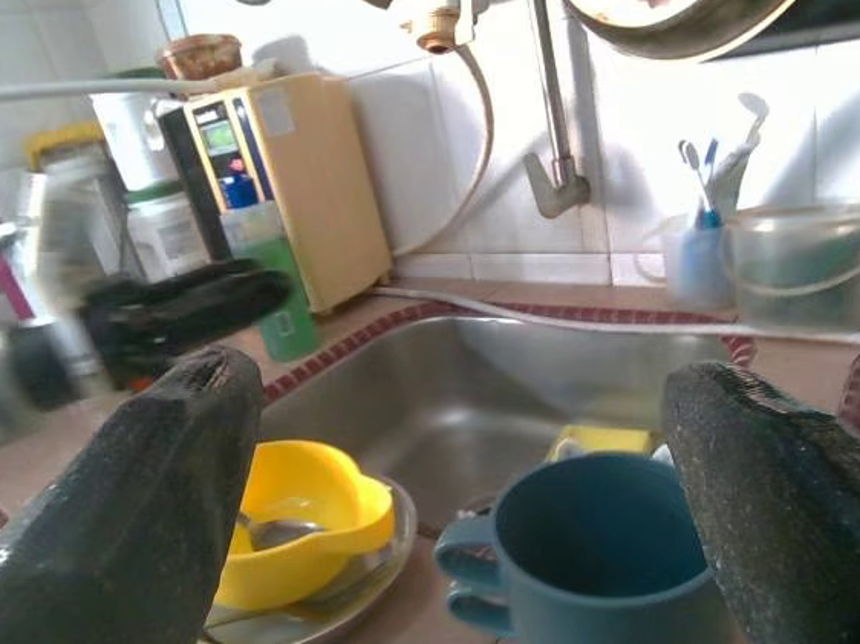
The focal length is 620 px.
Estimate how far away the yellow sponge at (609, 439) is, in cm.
62.6
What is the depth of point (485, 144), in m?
0.660
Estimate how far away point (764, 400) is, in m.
0.078
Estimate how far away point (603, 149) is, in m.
0.629
